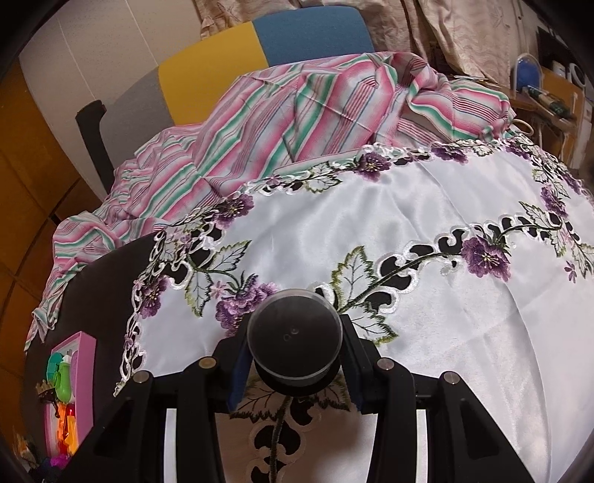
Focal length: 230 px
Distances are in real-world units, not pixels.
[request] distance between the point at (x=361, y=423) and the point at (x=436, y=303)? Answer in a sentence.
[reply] The 3D distance between the point at (x=361, y=423) and the point at (x=436, y=303) comes to 107mm.
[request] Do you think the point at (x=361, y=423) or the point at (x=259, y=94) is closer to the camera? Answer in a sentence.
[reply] In this photo, of the point at (x=361, y=423) and the point at (x=259, y=94), the one closer to the camera is the point at (x=361, y=423).
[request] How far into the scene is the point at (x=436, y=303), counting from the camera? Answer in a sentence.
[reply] The range from the camera to the point at (x=436, y=303) is 155mm.
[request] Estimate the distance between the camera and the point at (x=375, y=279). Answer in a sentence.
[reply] The estimated depth of the point at (x=375, y=279) from the camera is 183mm.
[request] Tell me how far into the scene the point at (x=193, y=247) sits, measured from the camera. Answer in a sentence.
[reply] Along the camera's viewing axis, the point at (x=193, y=247) is 261mm out.
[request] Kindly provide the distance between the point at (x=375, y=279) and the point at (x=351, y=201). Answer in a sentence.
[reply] The vector from the point at (x=375, y=279) to the point at (x=351, y=201) has a length of 99mm.
